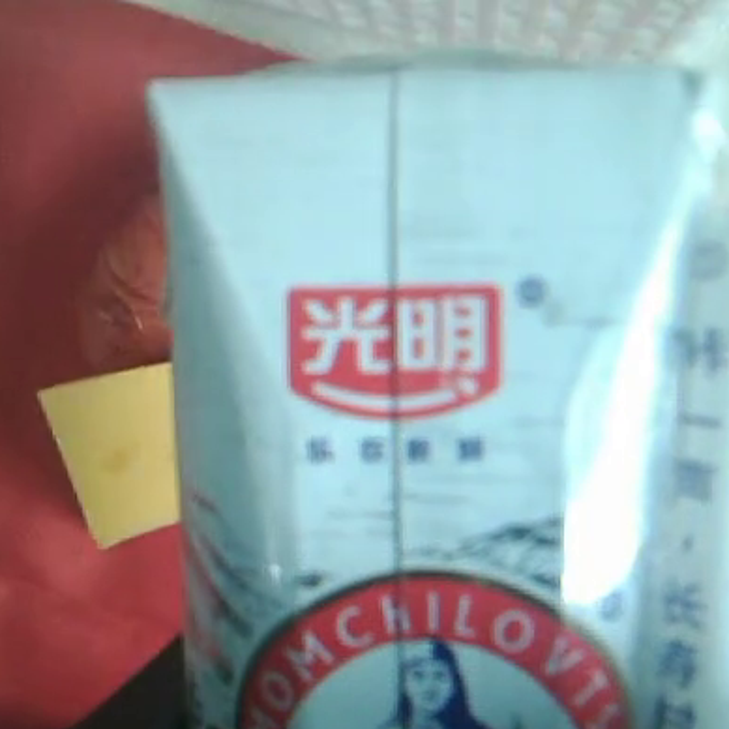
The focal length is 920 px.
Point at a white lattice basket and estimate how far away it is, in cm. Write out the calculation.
Location: (325, 29)
Edges: (227, 31), (724, 31)
Size in pixels = 724 - 227 = 497 px
True size ≈ 11.5 cm
Distance = focal length × true size / size in pixels = 920 × 11.5 / 497 = 21.3 cm
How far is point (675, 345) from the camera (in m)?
0.074
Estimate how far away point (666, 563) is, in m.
0.076
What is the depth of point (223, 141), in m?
0.072
